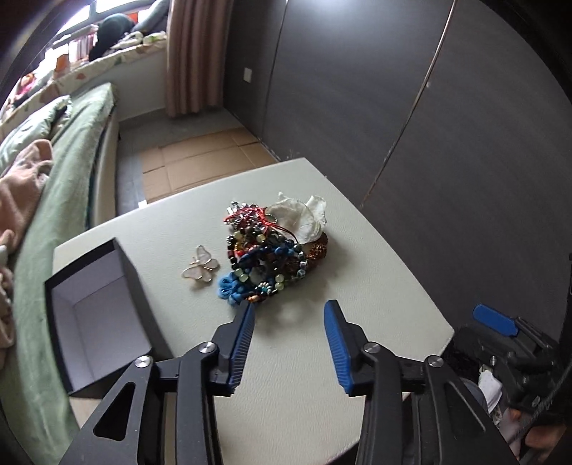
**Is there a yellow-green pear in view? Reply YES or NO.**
NO

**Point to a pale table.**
(375,272)

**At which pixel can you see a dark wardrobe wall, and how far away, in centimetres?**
(411,107), 42.3 centimeters

